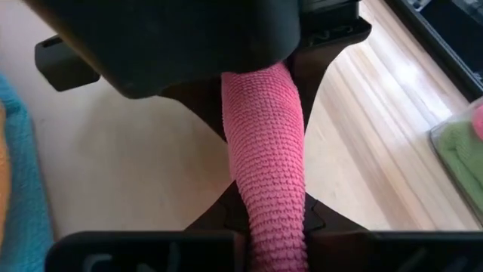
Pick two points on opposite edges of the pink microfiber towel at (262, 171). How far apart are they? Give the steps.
True size ≈ 2.4 cm
Opposite edges: (232, 177), (303, 165)
Apparent size = sqrt((303 - 232)^2 + (177 - 165)^2) = 72 px
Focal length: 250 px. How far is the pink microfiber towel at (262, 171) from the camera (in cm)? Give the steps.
Depth = focal length * true size / apparent size = 250 * 2.4 / 72 = 8.3 cm
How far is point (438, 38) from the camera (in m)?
0.382
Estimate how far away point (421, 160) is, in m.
0.248
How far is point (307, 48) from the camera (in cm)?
9.4
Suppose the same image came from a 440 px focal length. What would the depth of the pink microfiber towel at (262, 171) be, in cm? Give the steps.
Depth = focal length * true size / apparent size = 440 * 2.4 / 72 = 14.7 cm
